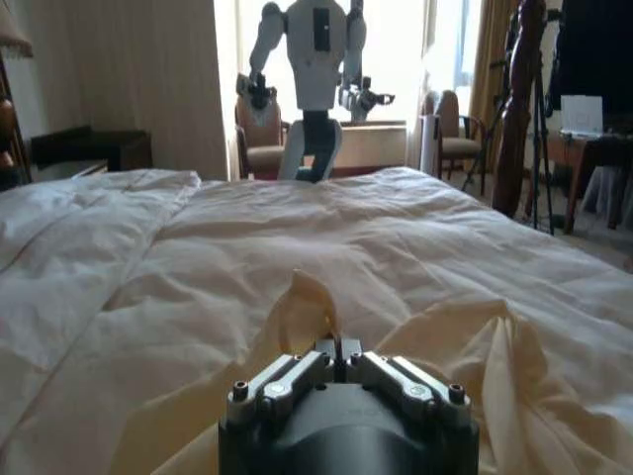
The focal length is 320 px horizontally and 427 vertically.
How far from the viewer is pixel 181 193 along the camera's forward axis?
1122 mm

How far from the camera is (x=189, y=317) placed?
20.75 inches

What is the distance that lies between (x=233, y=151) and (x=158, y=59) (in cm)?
89.8

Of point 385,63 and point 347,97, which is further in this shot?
point 385,63

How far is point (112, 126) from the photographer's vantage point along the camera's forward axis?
2760mm

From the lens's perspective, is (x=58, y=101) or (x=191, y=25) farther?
(x=191, y=25)

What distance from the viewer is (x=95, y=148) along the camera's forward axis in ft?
6.852

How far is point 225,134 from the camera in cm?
301.9

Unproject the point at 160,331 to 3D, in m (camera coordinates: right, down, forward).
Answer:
(-0.249, 0.104, 0.494)

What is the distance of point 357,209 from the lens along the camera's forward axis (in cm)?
101.7

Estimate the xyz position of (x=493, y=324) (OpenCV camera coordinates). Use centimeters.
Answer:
(26.1, 9.5, 48.9)

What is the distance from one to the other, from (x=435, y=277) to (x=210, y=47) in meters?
2.878

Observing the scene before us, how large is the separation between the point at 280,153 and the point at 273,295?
261.9 cm

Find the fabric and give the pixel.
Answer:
(308, 298)

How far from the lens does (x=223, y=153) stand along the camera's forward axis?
3035mm

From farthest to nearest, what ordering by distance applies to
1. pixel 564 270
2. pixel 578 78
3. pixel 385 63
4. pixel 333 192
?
pixel 385 63 → pixel 578 78 → pixel 333 192 → pixel 564 270

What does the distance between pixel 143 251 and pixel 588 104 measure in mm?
3511

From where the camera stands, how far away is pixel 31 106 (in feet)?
6.737
